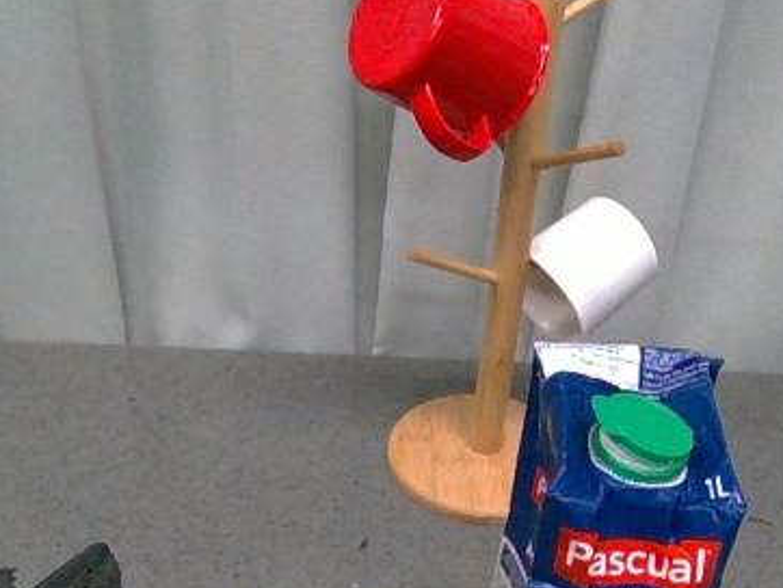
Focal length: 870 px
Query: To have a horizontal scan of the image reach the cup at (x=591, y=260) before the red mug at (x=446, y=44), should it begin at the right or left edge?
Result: right
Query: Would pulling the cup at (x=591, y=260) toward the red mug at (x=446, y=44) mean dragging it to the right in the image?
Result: no
